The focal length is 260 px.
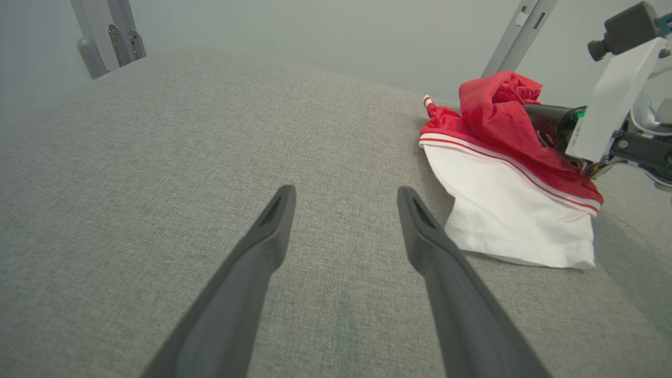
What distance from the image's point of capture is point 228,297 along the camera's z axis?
0.062 metres

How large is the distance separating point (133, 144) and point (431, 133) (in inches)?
10.64

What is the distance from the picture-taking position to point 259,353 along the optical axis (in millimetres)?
133

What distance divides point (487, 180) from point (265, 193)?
0.600 ft

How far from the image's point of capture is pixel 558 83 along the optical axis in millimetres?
623

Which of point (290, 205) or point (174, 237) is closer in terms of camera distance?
point (290, 205)

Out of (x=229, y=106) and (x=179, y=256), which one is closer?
(x=179, y=256)

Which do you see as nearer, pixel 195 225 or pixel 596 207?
pixel 195 225

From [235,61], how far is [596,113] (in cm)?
40.6

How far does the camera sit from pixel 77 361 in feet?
0.387

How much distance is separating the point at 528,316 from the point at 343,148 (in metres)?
0.190

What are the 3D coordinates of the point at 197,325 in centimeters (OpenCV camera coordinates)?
(-3.0, 3.2, 5.5)

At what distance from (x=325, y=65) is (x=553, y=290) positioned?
0.669 metres

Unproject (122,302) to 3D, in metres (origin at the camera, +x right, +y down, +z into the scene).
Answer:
(-0.118, 0.068, 0.137)

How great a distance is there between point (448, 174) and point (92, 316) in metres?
0.254

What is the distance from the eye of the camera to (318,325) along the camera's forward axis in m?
0.144

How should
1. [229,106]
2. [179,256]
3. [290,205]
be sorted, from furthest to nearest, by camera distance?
[229,106]
[179,256]
[290,205]

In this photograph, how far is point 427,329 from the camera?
0.493 feet

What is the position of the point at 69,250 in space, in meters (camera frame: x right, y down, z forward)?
(-0.163, 0.043, 0.149)

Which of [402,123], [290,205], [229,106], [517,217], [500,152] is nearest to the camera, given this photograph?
[290,205]

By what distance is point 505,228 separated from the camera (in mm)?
194

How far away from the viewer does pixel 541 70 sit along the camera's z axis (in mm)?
612

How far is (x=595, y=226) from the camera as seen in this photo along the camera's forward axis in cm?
23.1
